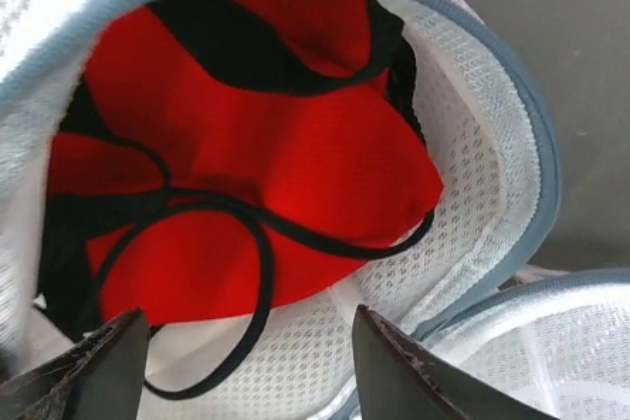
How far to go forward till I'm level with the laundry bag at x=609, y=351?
1.2 cm
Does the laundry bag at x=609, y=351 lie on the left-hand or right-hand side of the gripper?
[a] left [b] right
b
